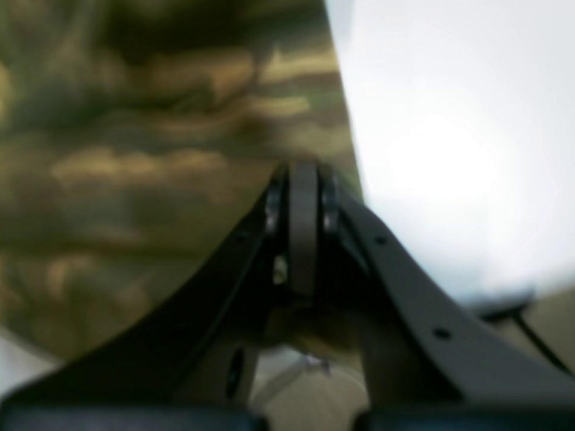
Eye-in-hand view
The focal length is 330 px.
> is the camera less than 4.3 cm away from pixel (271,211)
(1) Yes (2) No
2
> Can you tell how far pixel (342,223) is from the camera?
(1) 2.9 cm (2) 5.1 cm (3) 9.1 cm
3
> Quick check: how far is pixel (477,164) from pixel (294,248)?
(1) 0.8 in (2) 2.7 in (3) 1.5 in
2
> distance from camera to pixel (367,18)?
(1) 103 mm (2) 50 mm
1
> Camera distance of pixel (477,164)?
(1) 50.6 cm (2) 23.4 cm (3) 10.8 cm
3
